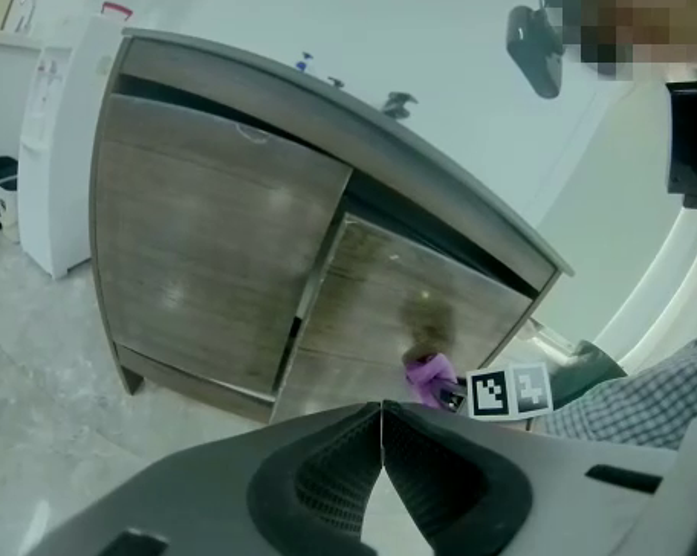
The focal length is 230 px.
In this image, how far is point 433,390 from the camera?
35.0 cm

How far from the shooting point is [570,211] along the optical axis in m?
0.834

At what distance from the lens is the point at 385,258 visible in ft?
0.910

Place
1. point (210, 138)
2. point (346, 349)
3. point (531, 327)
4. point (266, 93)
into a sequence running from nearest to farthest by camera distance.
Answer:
point (266, 93), point (210, 138), point (346, 349), point (531, 327)

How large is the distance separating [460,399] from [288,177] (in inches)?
14.70

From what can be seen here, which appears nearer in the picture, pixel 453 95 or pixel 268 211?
pixel 268 211

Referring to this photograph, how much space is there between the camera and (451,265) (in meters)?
0.290

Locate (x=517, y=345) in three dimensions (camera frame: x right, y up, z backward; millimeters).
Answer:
(927, -375, -1049)

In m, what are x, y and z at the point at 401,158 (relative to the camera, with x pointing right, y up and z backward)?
(0.060, 0.144, -0.254)

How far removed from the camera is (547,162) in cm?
64.0

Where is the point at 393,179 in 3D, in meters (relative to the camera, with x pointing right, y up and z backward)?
(0.053, 0.120, -0.266)

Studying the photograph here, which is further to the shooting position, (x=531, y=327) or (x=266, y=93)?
(x=531, y=327)

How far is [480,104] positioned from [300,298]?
2.667ft

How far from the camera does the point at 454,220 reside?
0.939 feet

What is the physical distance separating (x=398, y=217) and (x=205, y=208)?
25.6 centimetres

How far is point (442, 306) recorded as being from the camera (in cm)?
32.2

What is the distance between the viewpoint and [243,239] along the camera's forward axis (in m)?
0.301

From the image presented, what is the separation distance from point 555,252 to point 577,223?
106.3 centimetres

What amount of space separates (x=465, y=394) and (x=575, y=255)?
4.368 ft

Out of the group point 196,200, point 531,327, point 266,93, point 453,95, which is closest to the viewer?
point 266,93

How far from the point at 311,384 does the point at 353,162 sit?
1.129 ft

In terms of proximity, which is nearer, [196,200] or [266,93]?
[266,93]

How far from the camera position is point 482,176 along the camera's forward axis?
0.685 m
